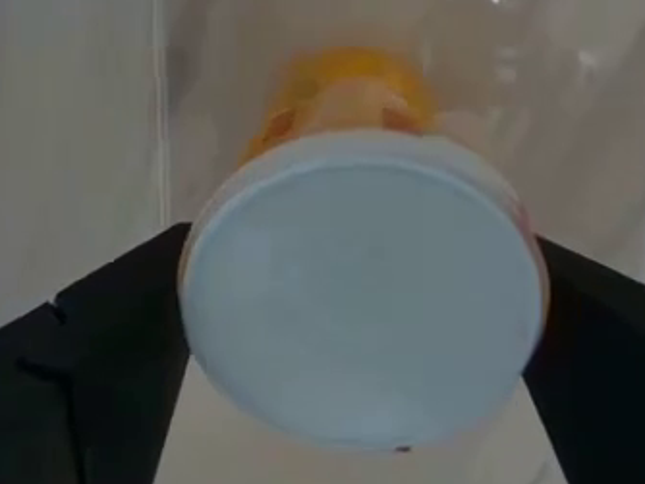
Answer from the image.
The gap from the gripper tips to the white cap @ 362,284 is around 3.2 cm.
